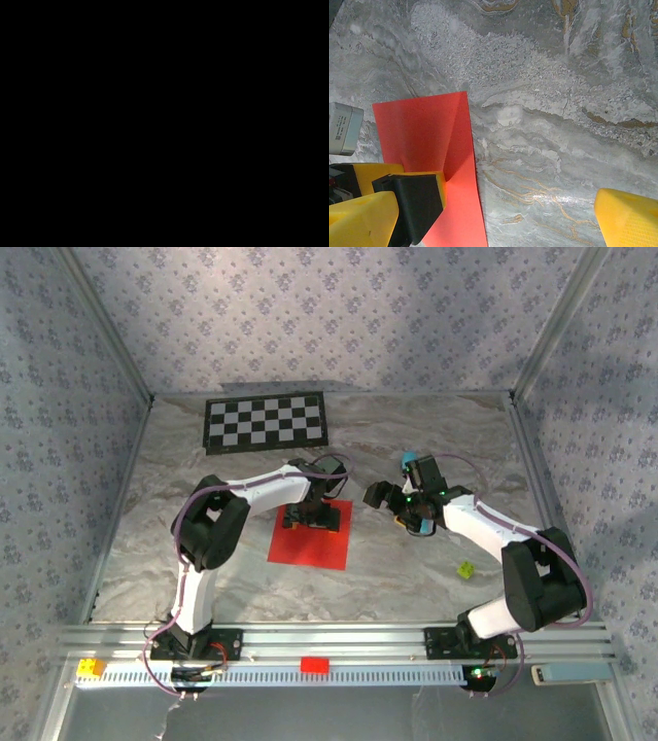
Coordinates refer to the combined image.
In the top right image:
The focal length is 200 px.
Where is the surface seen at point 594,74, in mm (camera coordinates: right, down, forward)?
(59, -29, 117)

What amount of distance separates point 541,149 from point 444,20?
0.141 m

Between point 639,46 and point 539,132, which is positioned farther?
point 539,132

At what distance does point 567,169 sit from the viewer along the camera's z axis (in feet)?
0.454

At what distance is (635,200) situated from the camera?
7.6cm

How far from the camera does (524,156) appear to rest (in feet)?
0.515

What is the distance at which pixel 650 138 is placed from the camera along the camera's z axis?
0.352 feet

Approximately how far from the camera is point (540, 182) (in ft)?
0.502

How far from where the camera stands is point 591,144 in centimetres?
12.6

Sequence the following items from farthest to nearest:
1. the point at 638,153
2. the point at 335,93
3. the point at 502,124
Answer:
1. the point at 335,93
2. the point at 502,124
3. the point at 638,153

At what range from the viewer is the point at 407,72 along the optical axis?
0.228 m

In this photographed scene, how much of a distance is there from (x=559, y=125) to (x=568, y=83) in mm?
28

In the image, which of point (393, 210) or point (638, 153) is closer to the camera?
point (393, 210)

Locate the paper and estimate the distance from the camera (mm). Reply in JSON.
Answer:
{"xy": [416, 129], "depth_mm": 238}

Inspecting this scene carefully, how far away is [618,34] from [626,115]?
4.4 cm

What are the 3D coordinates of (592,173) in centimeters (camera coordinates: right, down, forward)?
(6.3, 3.2, 12.9)

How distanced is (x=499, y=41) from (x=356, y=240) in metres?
0.140

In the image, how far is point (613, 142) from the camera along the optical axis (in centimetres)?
11.8
